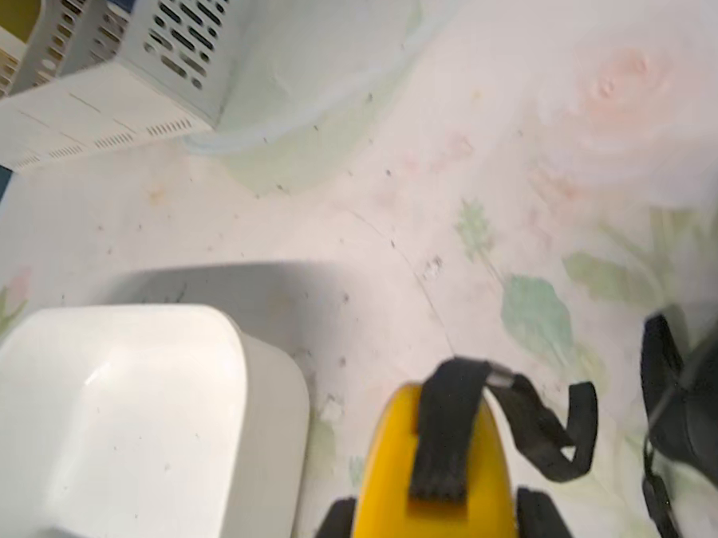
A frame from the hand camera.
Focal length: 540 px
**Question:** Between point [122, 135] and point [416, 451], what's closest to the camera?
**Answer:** point [416, 451]

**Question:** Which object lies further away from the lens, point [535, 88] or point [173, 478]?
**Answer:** point [173, 478]

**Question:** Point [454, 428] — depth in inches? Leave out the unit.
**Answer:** 3.2

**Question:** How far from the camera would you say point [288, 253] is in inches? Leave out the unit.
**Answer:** 14.8

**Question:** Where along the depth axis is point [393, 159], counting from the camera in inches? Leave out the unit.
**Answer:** 13.6

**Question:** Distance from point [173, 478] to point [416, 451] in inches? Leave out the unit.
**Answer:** 13.0

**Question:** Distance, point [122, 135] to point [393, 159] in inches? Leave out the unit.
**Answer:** 11.7

